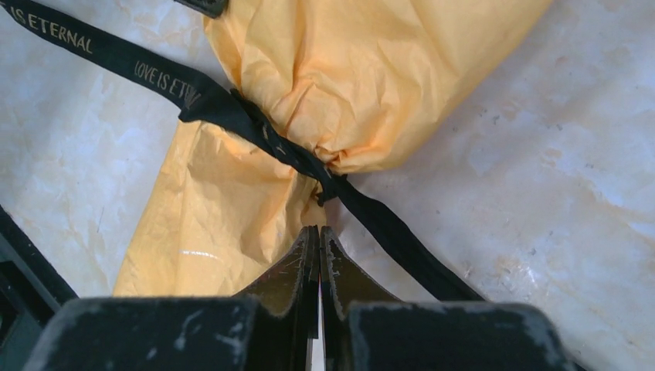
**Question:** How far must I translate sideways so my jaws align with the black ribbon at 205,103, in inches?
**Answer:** 2.0 inches to the left, roughly.

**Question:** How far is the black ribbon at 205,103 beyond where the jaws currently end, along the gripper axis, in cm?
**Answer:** About 4.8 centimeters.

